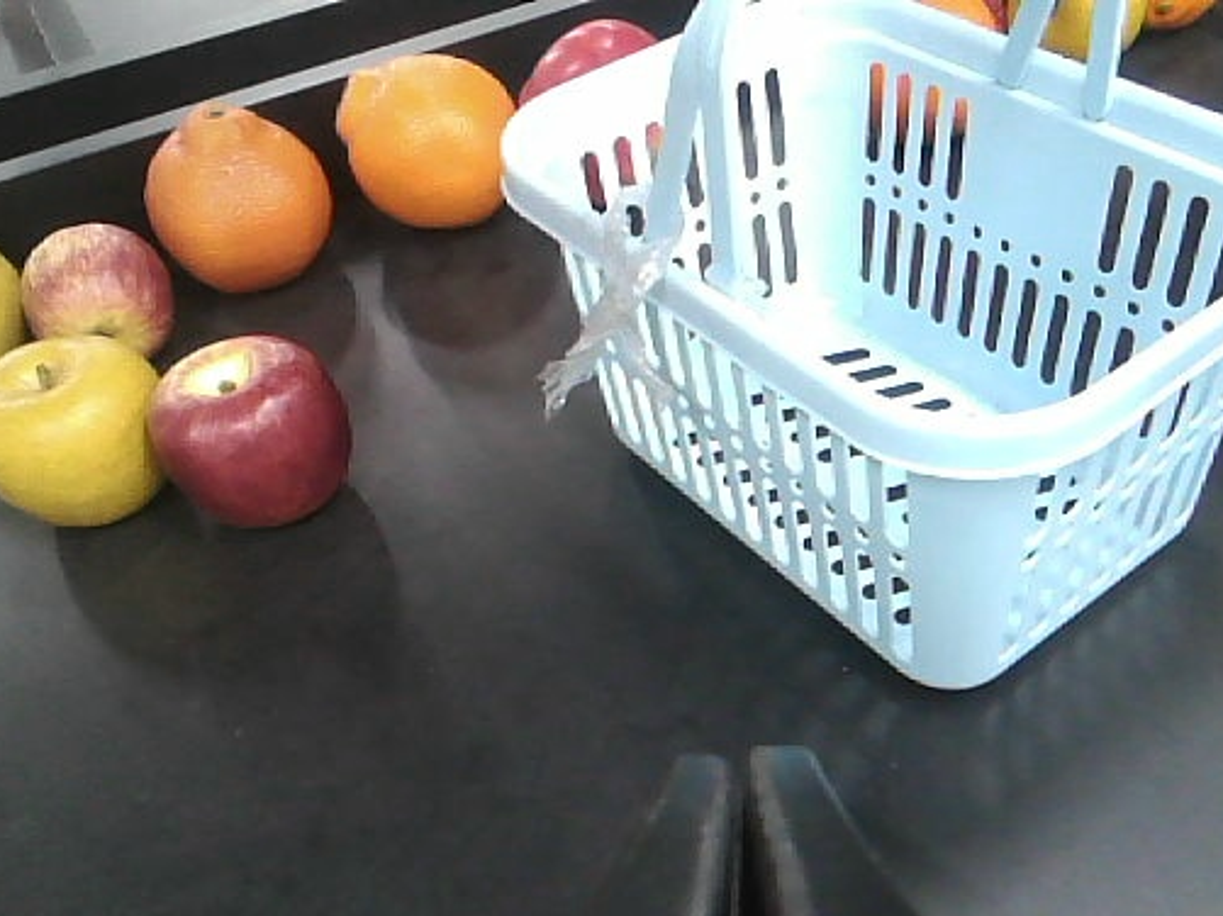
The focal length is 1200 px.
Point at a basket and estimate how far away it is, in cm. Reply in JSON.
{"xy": [929, 286], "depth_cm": 56.1}
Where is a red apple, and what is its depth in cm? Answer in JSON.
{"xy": [247, 415], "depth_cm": 49.9}
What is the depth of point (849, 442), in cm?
34.4
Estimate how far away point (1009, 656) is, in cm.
43.5
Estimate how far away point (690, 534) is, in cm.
51.7
